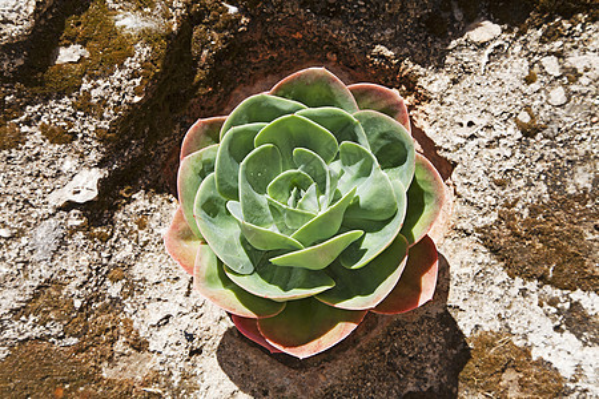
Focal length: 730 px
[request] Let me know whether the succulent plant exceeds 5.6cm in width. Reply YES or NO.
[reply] YES
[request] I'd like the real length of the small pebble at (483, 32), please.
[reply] 1.9cm
